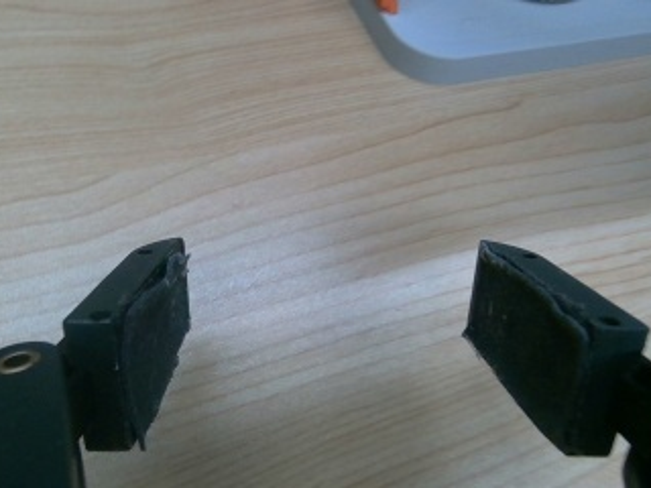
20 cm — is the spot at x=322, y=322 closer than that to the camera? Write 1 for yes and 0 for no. 1
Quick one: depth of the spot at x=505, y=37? 19.0 cm.
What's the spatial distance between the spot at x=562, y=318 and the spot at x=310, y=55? 14.2 cm.
